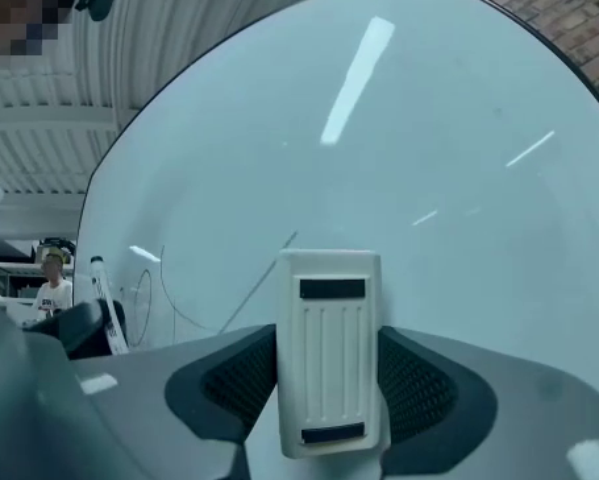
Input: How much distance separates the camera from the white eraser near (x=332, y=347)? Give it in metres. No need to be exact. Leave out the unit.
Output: 0.09
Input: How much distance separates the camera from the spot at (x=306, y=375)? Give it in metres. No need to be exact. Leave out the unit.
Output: 0.09
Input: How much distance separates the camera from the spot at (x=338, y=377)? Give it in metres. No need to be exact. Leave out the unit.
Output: 0.08
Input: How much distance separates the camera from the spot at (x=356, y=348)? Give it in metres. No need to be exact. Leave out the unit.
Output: 0.09
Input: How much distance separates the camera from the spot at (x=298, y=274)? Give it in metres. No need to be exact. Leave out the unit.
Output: 0.09
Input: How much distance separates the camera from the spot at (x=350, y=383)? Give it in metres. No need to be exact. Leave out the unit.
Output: 0.08
